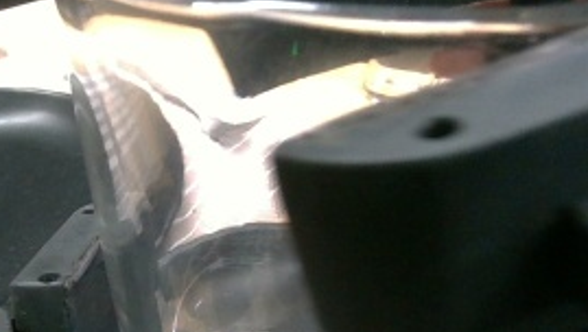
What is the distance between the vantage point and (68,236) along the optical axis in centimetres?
8.0

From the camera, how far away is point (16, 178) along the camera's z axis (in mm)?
260

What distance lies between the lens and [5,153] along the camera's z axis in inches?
10.79

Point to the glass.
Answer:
(234, 212)

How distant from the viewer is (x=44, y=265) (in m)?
0.071

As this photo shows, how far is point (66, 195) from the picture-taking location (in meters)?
0.254

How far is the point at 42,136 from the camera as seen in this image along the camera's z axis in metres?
0.291

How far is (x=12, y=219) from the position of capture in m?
0.234
